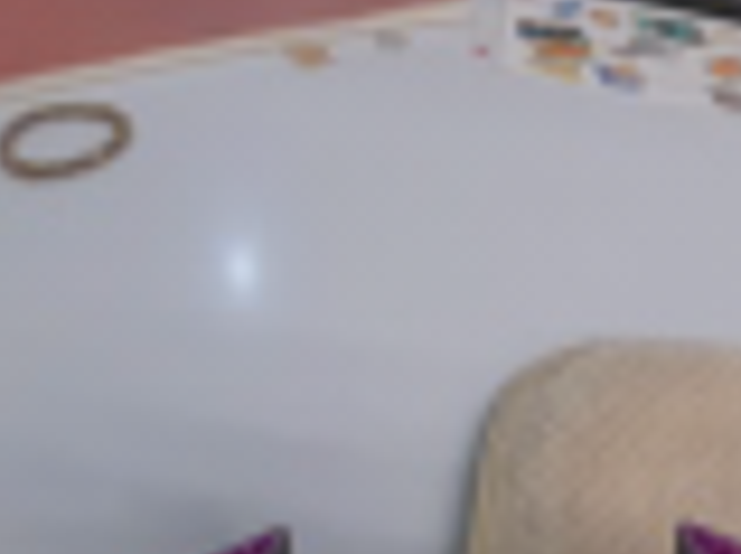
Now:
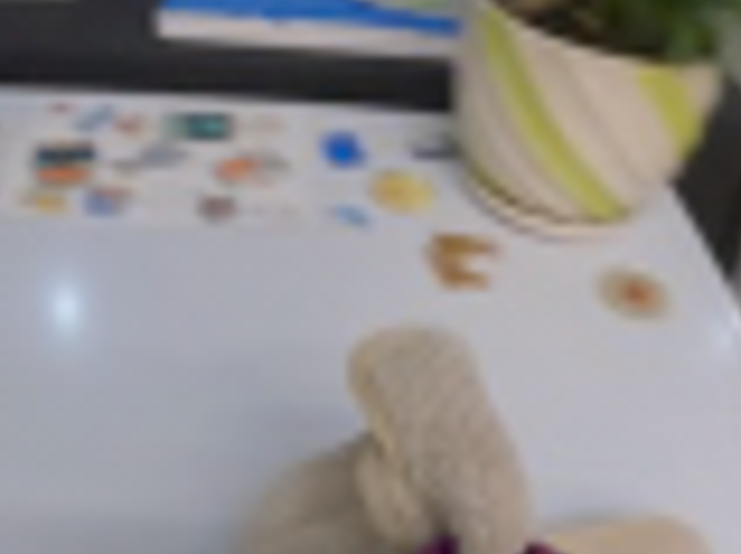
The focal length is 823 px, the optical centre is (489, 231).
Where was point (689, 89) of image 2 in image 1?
out of view
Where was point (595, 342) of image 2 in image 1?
out of view
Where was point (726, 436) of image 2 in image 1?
out of view
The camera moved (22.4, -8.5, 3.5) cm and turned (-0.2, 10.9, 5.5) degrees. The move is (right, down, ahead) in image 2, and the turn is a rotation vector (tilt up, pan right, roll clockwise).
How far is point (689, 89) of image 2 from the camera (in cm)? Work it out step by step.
Match in image 1: out of view, so can't triangulate
Estimated depth ≈ 49.0 cm
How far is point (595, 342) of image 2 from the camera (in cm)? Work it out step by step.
Match in image 1: out of view, so can't triangulate
Estimated depth ≈ 48.9 cm
